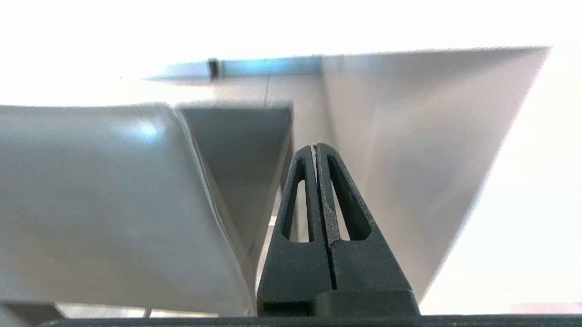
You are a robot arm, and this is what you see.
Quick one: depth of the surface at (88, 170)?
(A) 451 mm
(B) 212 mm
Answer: B
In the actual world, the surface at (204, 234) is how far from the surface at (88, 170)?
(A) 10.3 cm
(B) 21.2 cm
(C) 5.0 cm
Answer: A
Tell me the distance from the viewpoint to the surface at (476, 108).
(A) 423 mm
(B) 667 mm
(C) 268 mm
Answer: C
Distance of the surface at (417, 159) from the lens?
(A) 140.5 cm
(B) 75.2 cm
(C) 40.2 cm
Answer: C
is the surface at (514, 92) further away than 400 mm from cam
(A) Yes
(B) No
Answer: B
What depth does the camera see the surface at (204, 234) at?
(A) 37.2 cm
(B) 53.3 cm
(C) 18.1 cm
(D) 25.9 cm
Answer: D
